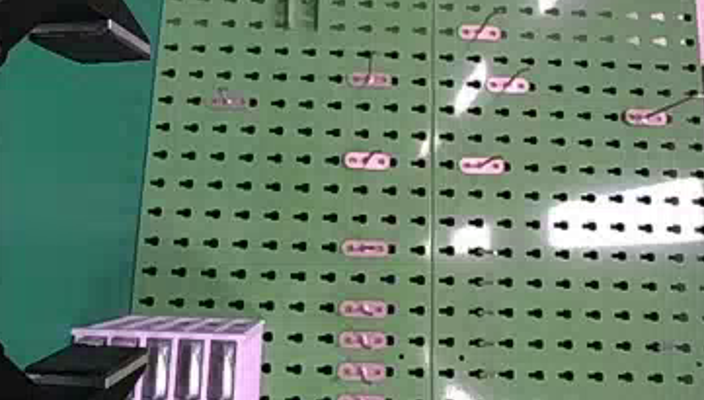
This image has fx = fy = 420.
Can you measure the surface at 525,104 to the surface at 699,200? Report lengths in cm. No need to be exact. 35 centimeters
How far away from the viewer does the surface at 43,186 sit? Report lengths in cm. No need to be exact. 48 centimeters
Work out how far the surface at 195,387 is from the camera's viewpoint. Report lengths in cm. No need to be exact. 53 centimeters
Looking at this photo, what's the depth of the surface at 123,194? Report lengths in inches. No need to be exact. 26 inches
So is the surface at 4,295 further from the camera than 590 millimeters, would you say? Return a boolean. False
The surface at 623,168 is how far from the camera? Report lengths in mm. 750 millimeters
